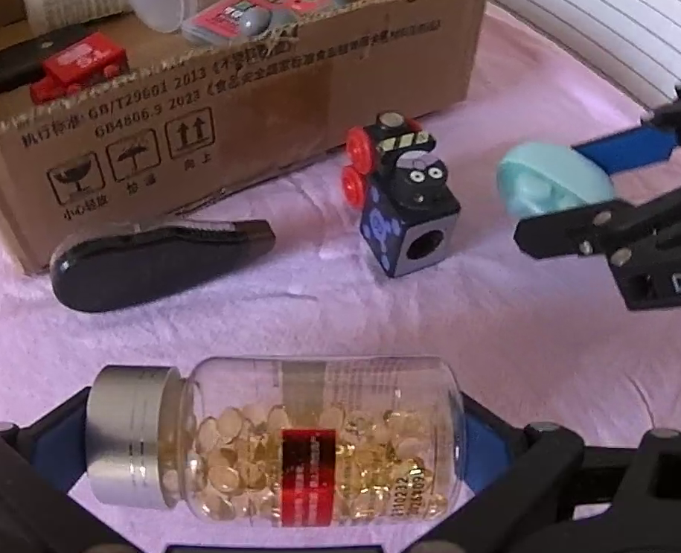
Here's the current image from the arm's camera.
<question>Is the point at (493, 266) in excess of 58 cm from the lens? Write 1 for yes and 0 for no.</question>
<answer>0</answer>
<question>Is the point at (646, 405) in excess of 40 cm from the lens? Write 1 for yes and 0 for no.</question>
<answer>0</answer>
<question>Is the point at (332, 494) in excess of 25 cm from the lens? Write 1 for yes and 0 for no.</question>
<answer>0</answer>
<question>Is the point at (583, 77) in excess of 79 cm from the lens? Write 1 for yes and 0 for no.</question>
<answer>0</answer>
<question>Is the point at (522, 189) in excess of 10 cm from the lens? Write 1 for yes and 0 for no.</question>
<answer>1</answer>
